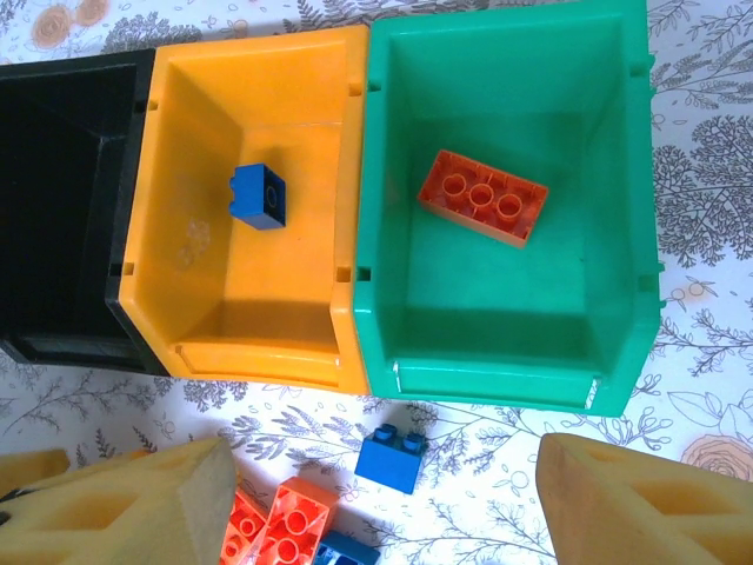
Pick the farther one: the blue brick seen at (260, 194) or the green bin seen at (612, 177). The blue brick
What distance is the red brick seen at (482, 198) from the camera at? Approx. 25.3 cm
Looking at this picture, how long is the yellow bin seen at (284, 107)? Approx. 18.0 cm
Quick one: depth of the yellow bin seen at (284, 107)? Approx. 28.1 cm
